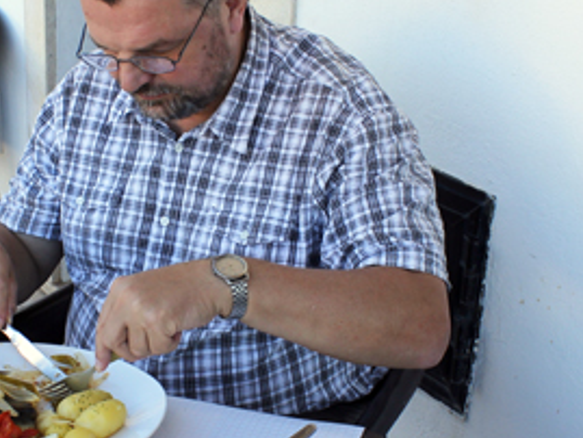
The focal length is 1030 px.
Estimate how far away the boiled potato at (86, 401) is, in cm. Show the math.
Endpoints: (58, 416), (102, 390)
Actual span ≈ 6.8 cm
Span in pixels = sqrt((102 - 58)^2 + (416 - 390)^2) = 51 px
Distance = focal length * actual span / span in pixels = 1030 * 6.8 / 51 = 137.3 cm
